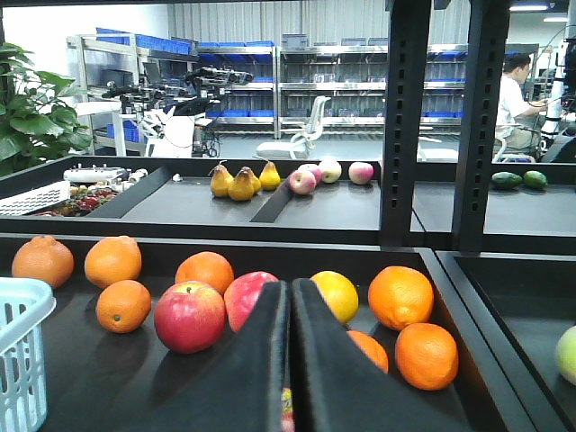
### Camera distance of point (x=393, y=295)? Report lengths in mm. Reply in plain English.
Measured from the camera, point (x=393, y=295) is 626 millimetres away.

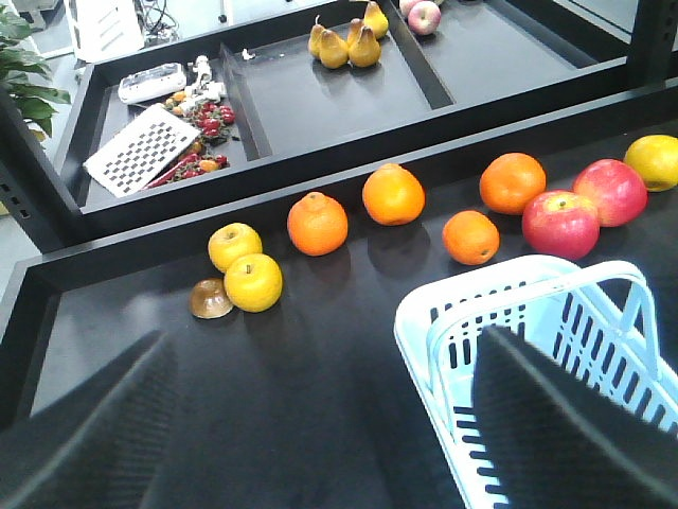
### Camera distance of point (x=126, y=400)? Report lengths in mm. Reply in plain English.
Measured from the camera, point (x=126, y=400) is 92 millimetres away.

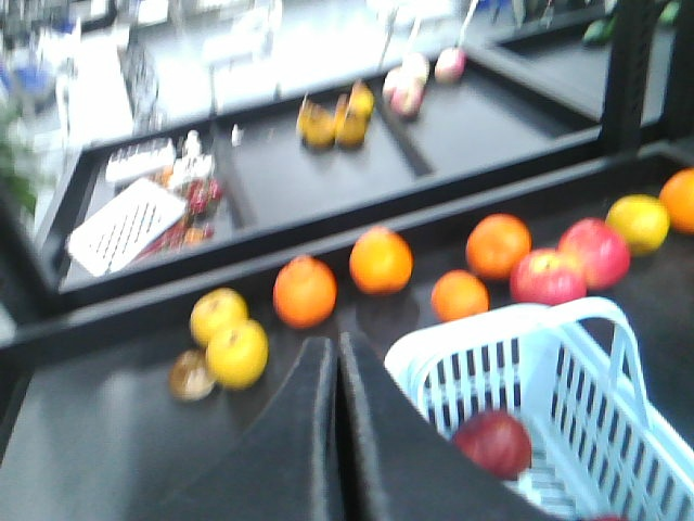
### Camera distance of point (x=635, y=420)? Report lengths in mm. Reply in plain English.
Measured from the camera, point (x=635, y=420) is 437 millimetres away.

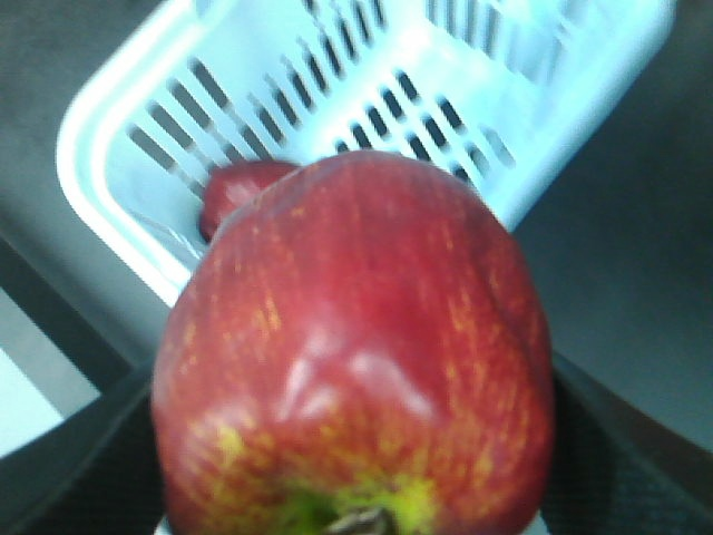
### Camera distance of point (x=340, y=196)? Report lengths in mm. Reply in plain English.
Measured from the camera, point (x=340, y=196) is 97 millimetres away.

